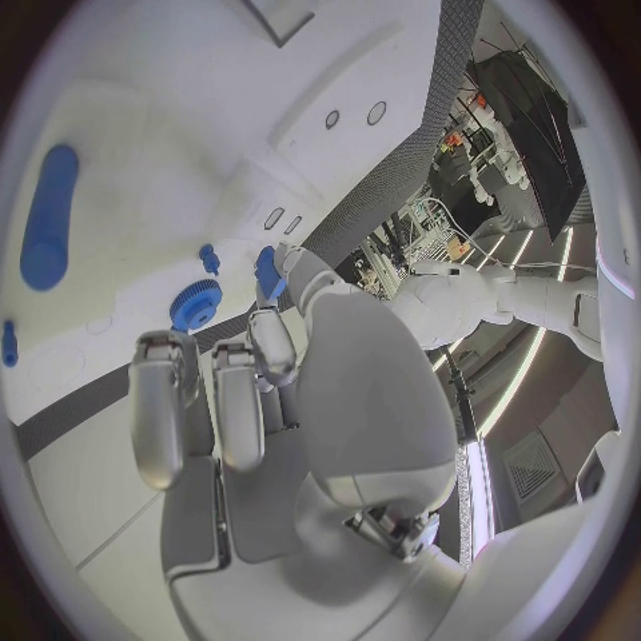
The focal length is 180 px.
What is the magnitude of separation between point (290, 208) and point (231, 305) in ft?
0.570

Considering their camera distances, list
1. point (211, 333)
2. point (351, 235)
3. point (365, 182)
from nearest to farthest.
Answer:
point (365, 182) < point (211, 333) < point (351, 235)

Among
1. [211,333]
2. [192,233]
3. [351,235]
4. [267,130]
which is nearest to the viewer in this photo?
[267,130]

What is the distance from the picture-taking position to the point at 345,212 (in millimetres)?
299

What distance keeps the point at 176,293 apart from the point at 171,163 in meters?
0.113

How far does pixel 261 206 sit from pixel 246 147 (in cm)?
5.1

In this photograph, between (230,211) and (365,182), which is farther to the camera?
(365,182)

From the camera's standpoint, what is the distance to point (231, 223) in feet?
0.440

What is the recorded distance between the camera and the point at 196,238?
120 millimetres

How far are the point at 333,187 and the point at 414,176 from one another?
0.330m

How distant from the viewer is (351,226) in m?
0.389

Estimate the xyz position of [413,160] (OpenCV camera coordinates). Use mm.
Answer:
(197, -255, 274)

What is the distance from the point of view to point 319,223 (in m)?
0.255

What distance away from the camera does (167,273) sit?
119 millimetres

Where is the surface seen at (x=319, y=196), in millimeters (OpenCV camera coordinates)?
(6, -114, 190)

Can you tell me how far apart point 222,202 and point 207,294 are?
9.4cm

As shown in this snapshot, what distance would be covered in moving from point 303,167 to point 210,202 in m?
0.080

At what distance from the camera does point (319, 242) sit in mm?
340

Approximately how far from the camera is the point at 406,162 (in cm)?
26.4

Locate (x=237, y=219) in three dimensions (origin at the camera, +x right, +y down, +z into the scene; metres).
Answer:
(-0.064, -0.067, 0.134)

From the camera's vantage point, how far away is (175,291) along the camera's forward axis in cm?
14.4

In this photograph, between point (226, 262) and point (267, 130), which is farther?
point (226, 262)

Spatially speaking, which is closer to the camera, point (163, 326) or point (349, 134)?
point (349, 134)
